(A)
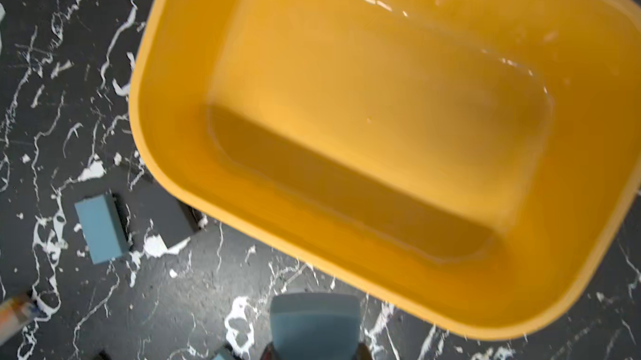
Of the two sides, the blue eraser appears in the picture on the left.
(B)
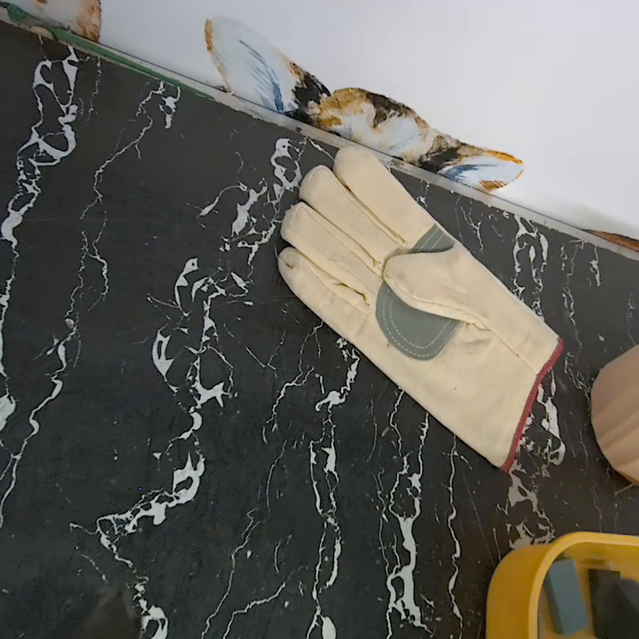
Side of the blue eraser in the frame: right.
